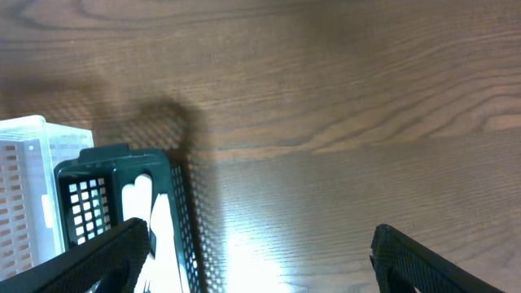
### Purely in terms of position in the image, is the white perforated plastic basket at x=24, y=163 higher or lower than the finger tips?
higher

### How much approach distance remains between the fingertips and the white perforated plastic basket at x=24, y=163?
24.4 centimeters

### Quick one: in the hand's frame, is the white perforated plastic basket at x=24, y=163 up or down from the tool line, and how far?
down by 10.1 centimeters

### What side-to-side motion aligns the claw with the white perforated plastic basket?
left by 32.4 centimeters

